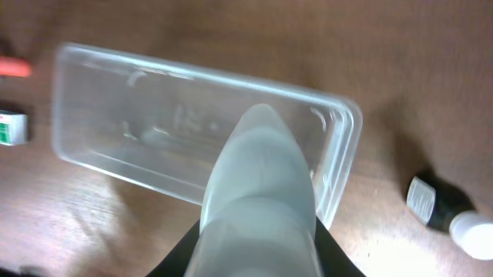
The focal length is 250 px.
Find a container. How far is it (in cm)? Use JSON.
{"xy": [149, 111], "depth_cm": 36.6}
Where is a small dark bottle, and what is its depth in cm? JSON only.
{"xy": [441, 205], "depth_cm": 23.4}
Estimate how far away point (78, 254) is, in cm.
44.1
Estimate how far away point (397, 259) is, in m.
0.313
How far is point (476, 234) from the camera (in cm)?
19.1
